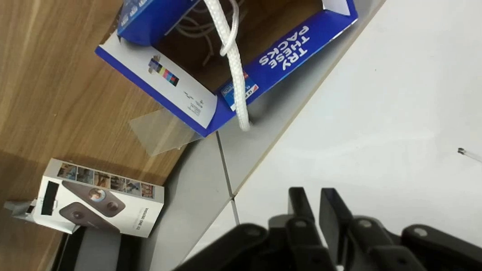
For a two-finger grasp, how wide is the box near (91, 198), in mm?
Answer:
~121 mm
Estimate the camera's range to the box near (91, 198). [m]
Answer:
~0.664 m
